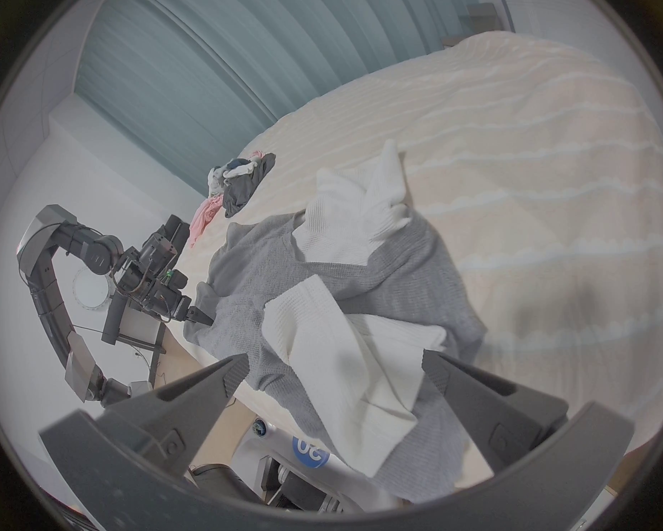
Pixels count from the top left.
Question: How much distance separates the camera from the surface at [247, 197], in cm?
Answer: 56.7 cm

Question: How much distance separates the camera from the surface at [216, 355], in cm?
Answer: 28.6 cm

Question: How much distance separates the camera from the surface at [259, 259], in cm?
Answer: 33.2 cm

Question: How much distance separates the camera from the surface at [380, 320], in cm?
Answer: 15.6 cm

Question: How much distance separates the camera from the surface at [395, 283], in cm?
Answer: 18.7 cm

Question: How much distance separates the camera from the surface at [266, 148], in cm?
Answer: 83.4 cm

